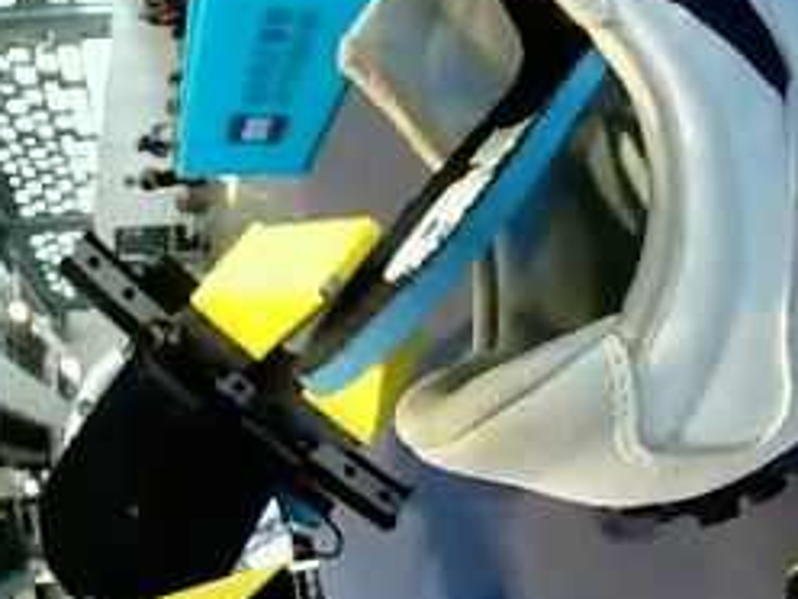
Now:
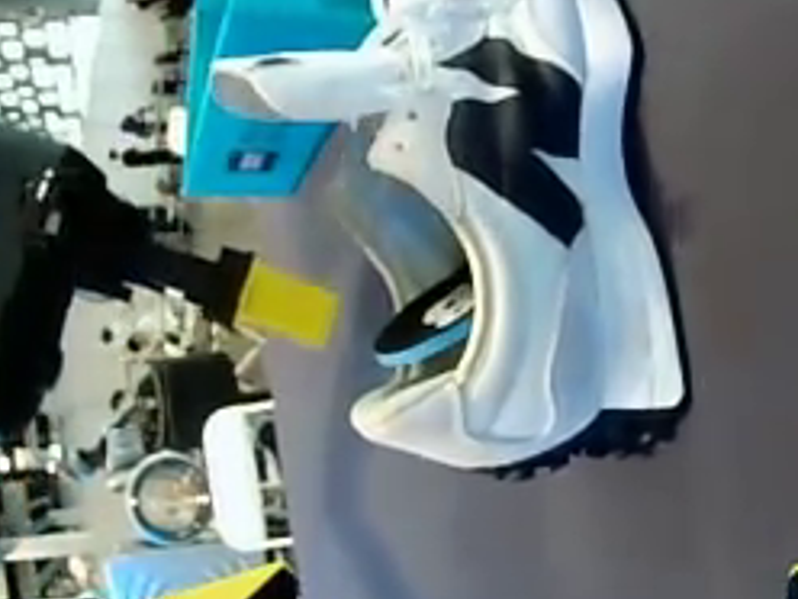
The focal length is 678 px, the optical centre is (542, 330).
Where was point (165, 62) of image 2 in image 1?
[180, 80]
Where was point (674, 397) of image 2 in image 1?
out of view
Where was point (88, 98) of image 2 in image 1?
[103, 119]
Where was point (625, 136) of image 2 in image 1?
out of view
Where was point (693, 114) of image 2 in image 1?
out of view
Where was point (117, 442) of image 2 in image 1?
hidden
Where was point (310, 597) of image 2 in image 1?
out of view
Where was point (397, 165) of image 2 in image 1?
out of view
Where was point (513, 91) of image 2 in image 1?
out of view
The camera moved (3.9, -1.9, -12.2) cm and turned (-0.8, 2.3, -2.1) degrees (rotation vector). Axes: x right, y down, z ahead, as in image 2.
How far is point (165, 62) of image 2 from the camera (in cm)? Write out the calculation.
Match in image 1: (180, 80)
Lens distortion: too large to triangulate
Estimated depth: about 579.3 cm
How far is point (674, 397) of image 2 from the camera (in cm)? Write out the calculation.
Match in image 1: out of view, so can't triangulate
Estimated depth: about 26.9 cm
